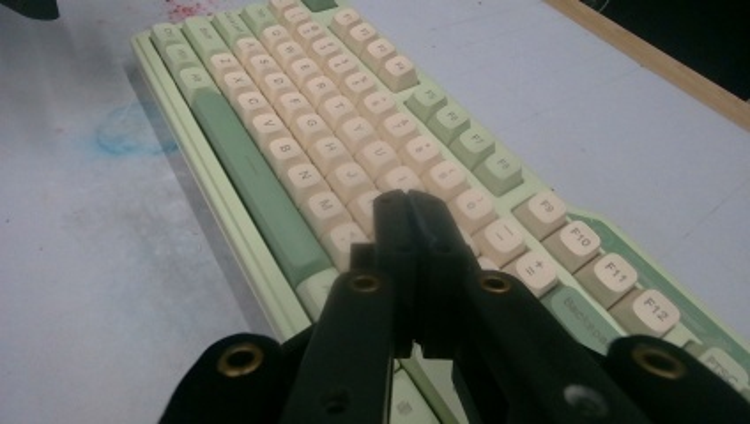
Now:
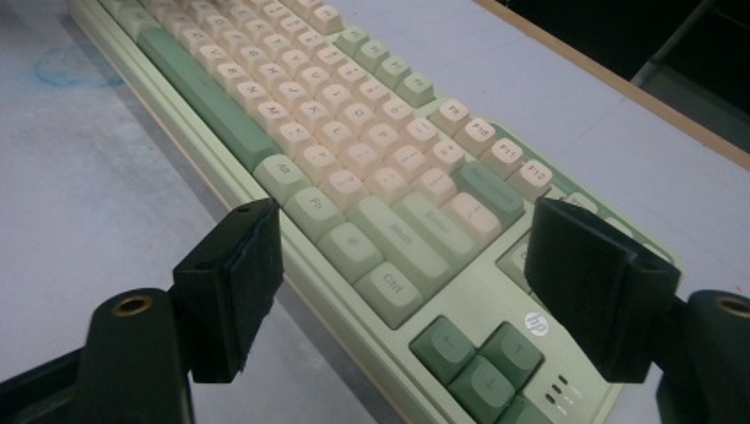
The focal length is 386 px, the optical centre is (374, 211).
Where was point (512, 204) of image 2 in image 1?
hidden
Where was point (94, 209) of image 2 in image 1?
[129, 314]
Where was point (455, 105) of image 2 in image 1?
[549, 199]
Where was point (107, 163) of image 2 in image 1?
[149, 252]
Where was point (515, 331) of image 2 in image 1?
out of view
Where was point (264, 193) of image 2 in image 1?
[307, 320]
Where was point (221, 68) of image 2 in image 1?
[274, 145]
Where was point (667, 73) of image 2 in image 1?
out of view
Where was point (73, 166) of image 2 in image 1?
[115, 257]
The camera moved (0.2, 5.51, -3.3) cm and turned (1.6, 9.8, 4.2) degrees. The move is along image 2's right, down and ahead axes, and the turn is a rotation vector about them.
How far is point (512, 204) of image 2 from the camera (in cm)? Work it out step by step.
In image 1: hidden, so can't triangulate
Depth by eye ≈ 18.3 cm
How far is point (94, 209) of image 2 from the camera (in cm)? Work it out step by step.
In image 1: (129, 314)
Lens distortion: small
Without the rotation = (129, 314) rotated by (-1.6, -9.8, -4.2) degrees = (31, 364)
Parallax in y = 364 − 209 = 155 px
Pixels from centre = 364 − 211 = 153 px
Depth = (focal length × move down − pixels from centre × move ahead) ÷ parallax = (386 × 5.51 − 153 × (-3.3)) ÷ 155 = (2126.86 − (-504.9)) ÷ 155 = 2631.76 ÷ 155 = 17.0 cm
